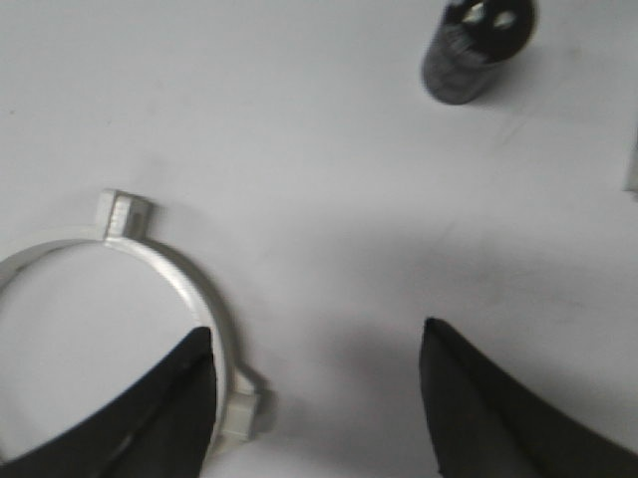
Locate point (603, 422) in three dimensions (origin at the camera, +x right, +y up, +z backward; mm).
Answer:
(118, -80, -202)

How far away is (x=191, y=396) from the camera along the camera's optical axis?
92 millimetres

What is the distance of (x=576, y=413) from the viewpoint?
0.666 feet

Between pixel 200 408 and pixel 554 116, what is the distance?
186 mm

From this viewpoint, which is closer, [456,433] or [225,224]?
[456,433]

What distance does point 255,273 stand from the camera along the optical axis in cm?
21.0

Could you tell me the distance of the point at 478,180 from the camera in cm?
21.0

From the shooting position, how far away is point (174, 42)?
217mm

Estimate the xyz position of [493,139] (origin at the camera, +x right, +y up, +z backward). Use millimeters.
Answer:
(76, 37, -210)

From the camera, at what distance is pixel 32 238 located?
0.21 metres

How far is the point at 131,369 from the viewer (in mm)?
210

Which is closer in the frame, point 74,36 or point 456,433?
point 456,433

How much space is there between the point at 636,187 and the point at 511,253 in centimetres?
5.3

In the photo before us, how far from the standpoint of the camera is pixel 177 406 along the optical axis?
8.5 centimetres

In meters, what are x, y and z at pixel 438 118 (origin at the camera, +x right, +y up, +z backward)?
(0.052, 0.047, -0.211)

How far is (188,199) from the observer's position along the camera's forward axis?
0.21 meters

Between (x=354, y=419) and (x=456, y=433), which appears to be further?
(x=354, y=419)

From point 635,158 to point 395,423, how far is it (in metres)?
0.15

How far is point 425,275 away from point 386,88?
82 millimetres

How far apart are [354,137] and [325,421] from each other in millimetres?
120

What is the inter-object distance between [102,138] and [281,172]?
0.08 meters
